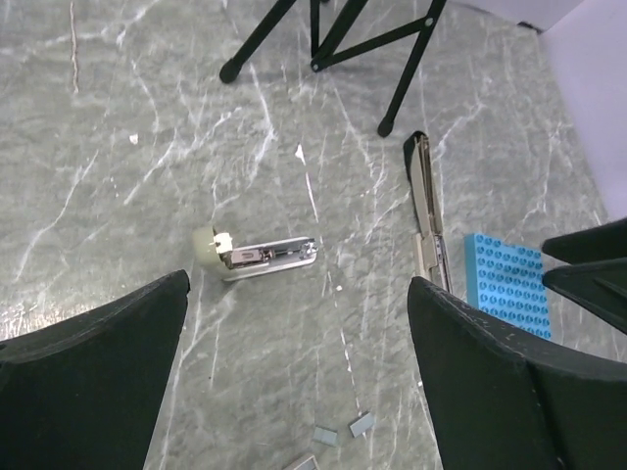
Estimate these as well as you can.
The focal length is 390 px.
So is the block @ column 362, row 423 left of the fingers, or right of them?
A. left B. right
B
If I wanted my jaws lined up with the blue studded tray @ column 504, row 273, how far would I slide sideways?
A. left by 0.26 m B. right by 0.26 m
B
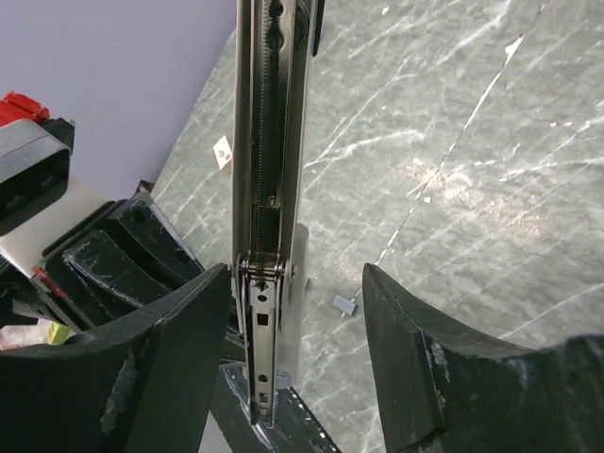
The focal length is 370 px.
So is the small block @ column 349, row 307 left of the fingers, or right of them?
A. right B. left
A
